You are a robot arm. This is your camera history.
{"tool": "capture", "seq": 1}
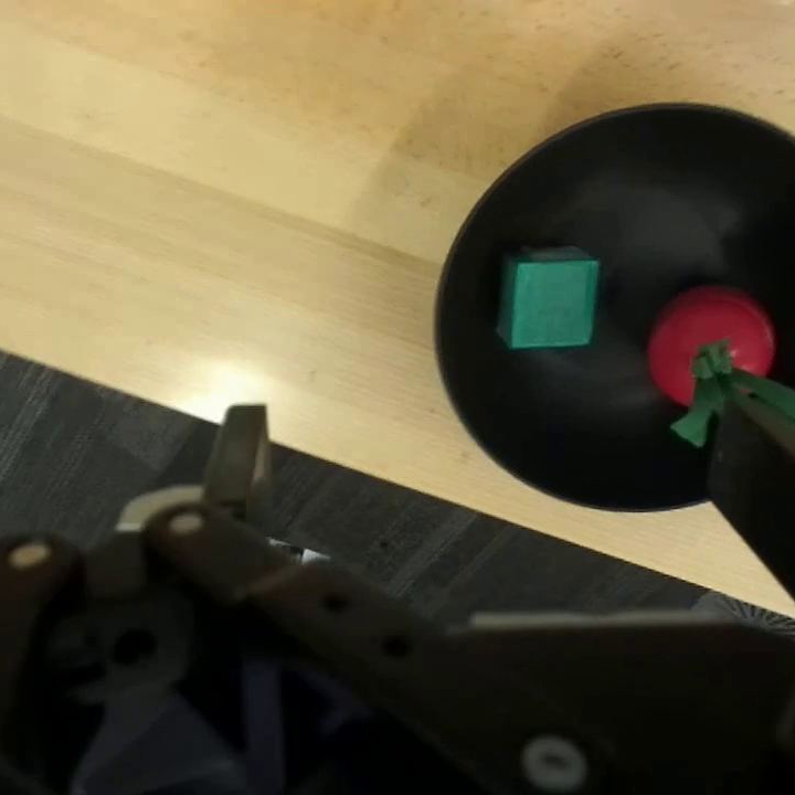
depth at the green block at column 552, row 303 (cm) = 36.5
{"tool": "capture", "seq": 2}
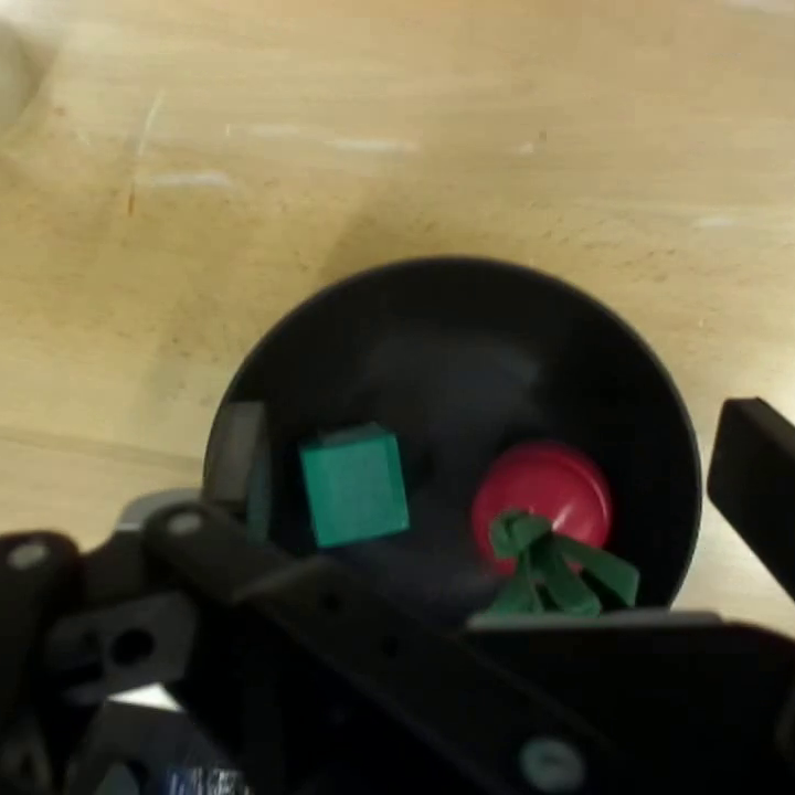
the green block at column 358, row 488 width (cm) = 3.9
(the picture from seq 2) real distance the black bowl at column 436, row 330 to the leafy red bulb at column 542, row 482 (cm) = 7.5
